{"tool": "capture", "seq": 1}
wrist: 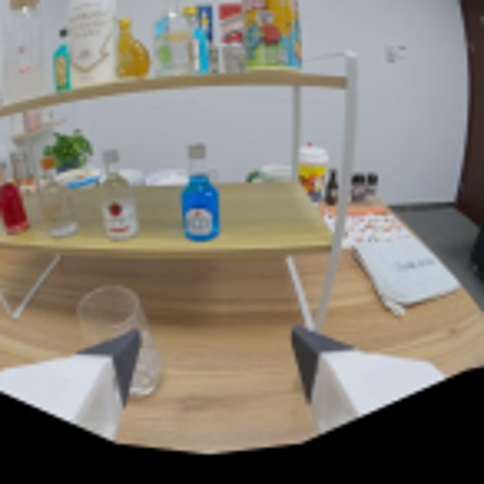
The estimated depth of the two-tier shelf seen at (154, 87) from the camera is 21.0 centimeters.
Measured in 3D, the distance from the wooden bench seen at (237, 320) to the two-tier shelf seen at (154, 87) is 33.2 centimeters.
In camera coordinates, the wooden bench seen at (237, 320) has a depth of 42.3 centimeters.
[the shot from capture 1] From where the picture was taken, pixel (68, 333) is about 36.9 centimeters away.
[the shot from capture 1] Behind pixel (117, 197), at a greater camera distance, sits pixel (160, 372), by 4.7 centimeters.
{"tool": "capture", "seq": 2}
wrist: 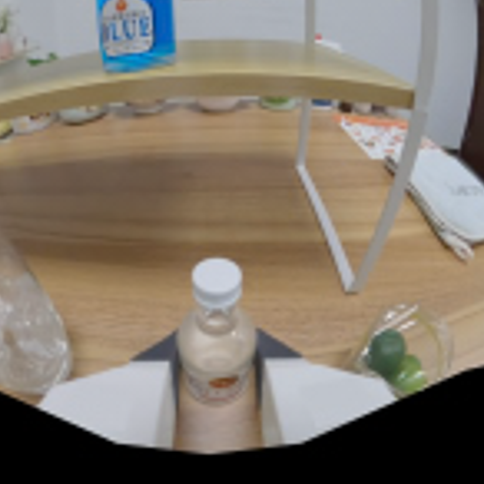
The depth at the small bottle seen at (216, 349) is 10.8 centimeters.
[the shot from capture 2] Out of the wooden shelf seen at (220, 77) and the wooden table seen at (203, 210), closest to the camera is the wooden shelf.
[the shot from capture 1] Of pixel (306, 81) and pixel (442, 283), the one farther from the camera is pixel (442, 283).
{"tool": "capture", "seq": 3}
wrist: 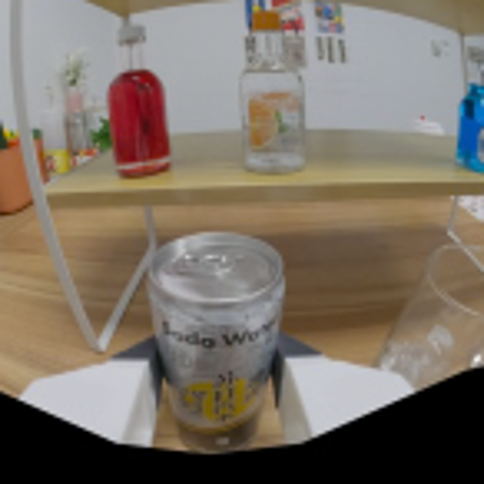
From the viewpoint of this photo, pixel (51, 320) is 26.3 centimeters away.
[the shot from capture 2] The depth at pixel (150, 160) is 36.7 centimeters.
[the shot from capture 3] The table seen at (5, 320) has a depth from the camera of 24.6 centimeters.
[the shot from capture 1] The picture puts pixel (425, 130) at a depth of 205.2 centimeters.
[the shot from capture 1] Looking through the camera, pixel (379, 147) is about 211.4 centimeters away.
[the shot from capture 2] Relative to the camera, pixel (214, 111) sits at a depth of 51.6 centimeters.
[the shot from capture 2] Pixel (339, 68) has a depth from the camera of 13.0 centimeters.
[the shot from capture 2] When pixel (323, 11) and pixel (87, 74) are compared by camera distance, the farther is pixel (323, 11).
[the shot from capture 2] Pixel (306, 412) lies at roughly 7.2 centimeters from the camera.
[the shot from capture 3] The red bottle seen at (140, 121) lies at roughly 15.4 centimeters from the camera.
